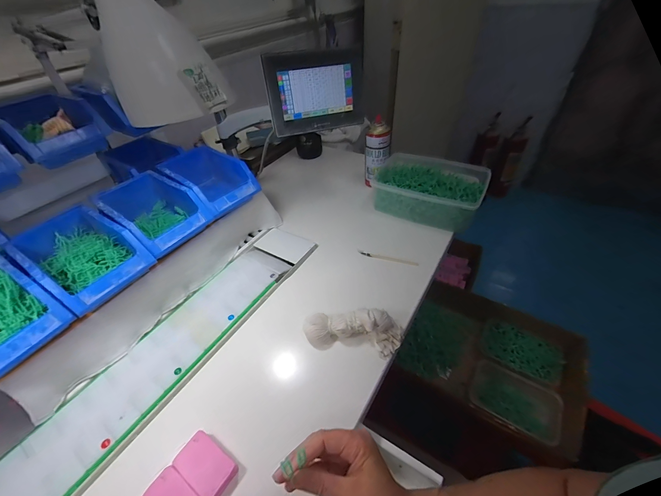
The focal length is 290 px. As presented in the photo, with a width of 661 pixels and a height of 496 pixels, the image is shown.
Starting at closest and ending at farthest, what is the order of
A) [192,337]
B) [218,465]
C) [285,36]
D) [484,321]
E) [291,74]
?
[218,465] < [192,337] < [291,74] < [484,321] < [285,36]

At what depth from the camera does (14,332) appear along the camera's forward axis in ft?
1.22

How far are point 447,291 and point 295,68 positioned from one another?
64.9cm

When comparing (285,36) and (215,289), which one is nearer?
(215,289)

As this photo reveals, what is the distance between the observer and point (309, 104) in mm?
597

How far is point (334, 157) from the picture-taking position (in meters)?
0.98

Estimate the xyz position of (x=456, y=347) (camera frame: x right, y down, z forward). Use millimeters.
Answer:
(309, 243, 709)

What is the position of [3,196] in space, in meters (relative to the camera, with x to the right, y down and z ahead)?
(-0.611, -0.096, 0.543)

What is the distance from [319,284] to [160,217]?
1.366 ft

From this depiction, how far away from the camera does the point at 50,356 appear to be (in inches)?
16.39

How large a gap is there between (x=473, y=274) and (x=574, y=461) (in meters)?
1.15

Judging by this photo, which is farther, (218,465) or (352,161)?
(352,161)

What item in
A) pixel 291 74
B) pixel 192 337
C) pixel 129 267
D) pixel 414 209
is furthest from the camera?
pixel 414 209

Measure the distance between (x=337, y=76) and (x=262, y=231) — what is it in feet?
1.23

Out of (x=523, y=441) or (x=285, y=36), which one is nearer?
(x=523, y=441)

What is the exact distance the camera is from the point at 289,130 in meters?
0.61

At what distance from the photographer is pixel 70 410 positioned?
429 mm

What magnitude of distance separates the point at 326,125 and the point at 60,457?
0.69 meters

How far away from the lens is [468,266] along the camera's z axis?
1.52 meters

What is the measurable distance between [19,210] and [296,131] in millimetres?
564

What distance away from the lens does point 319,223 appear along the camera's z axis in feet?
2.70

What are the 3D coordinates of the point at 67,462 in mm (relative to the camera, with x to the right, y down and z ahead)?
(-345, 281, 380)

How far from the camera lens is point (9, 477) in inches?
14.75
